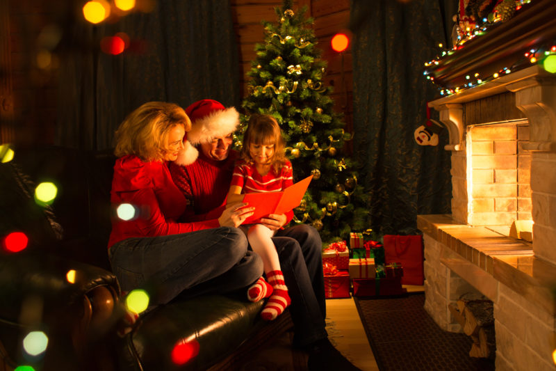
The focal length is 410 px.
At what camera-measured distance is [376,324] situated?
85.8 inches

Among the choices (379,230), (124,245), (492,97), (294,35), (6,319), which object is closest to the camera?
(6,319)

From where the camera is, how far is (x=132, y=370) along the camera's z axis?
3.85 feet

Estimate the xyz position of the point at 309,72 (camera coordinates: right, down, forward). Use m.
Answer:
(0.22, -0.78, 2.85)

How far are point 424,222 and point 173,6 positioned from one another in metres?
2.75

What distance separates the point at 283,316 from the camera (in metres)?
1.76

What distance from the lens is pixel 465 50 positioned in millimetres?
1738

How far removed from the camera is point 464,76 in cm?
177

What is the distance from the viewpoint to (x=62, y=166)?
1724mm

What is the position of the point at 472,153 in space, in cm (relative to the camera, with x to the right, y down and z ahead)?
(98, -16, 208)

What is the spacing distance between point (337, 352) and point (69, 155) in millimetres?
1460

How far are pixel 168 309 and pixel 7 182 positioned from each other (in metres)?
0.79

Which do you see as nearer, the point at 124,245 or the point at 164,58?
the point at 124,245

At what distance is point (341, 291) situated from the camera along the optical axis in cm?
263

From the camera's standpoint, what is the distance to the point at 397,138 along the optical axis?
321 centimetres

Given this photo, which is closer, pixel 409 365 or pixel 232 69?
pixel 409 365

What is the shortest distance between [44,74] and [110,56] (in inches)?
24.8

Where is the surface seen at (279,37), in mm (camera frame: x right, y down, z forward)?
(7, -1015, 2826)

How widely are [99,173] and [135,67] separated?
204cm

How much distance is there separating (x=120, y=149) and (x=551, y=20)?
1.54 metres

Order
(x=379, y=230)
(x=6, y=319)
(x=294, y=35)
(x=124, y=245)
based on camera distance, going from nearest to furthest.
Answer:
1. (x=6, y=319)
2. (x=124, y=245)
3. (x=294, y=35)
4. (x=379, y=230)

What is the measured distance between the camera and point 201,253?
151cm
